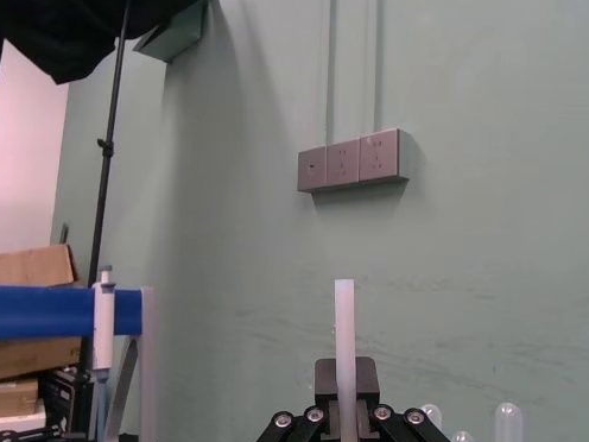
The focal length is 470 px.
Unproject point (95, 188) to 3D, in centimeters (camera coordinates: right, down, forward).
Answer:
(-91.1, -15.1, 217.9)

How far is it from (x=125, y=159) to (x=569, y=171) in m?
1.696

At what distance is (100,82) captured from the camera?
7.614 feet

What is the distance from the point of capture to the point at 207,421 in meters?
1.238

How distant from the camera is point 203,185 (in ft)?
4.616

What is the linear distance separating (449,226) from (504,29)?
0.334 meters

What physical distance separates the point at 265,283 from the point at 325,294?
0.682 feet

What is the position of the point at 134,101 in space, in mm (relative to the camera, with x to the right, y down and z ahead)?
(-656, -492, 1937)

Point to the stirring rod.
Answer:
(343,328)

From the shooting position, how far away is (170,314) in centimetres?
146.7

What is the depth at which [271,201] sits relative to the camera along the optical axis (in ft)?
3.770

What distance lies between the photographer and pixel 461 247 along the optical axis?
74.6 cm

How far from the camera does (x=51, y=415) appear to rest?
173.5cm

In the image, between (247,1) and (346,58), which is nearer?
(346,58)

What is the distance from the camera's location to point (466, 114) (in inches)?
30.26

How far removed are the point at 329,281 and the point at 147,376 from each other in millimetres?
397

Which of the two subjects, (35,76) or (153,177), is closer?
(153,177)

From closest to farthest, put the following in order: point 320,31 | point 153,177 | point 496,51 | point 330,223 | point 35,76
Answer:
1. point 496,51
2. point 330,223
3. point 320,31
4. point 153,177
5. point 35,76
